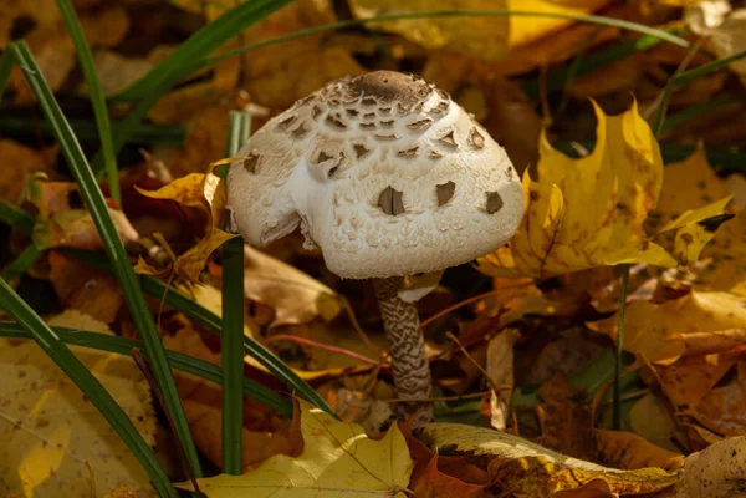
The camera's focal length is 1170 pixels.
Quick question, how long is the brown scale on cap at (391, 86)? About 27 millimeters.
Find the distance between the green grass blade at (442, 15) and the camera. About 494 millimeters.
